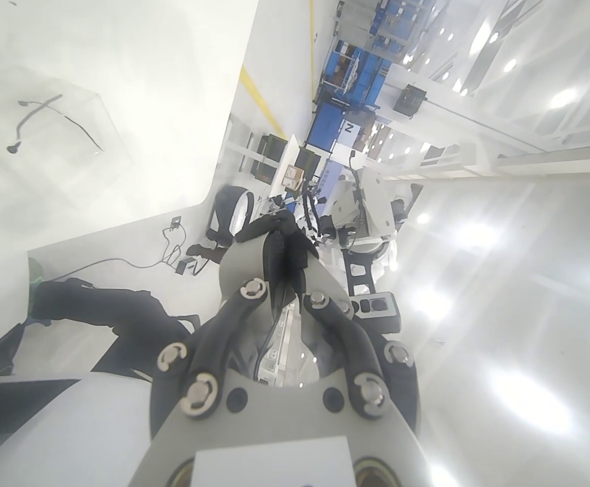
- Pixel <352, 211> is how far from the camera?
1. 0.19m 2. 0.35m
- 1
- Who is nearer to the camera, pixel <179, 96> or pixel <527, 364>?
1. pixel <527, 364> 2. pixel <179, 96>
- 2
- Check whether pixel <92, 340> lies at a greater depth than pixel <444, 345>.
1. No 2. Yes
- 1
- Camera distance of pixel <515, 379>?
1. 2.36m 2. 5.46m 3. 3.59m 4. 8.30m
- 3
